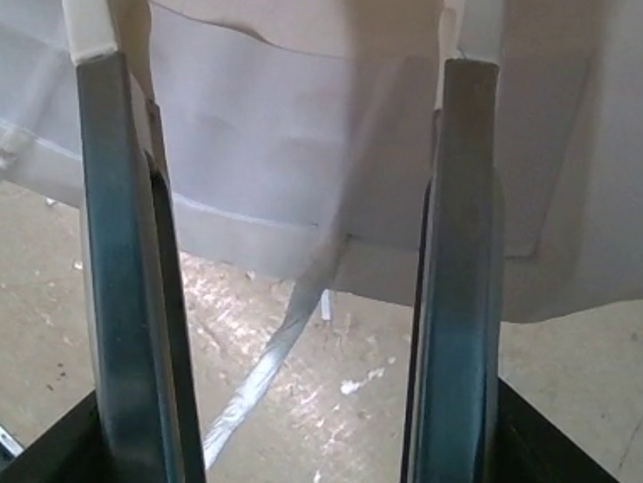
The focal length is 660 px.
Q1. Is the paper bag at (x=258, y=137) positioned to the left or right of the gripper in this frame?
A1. I'm going with left.

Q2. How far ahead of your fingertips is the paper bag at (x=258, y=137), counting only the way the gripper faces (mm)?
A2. Approx. 141 millimeters.

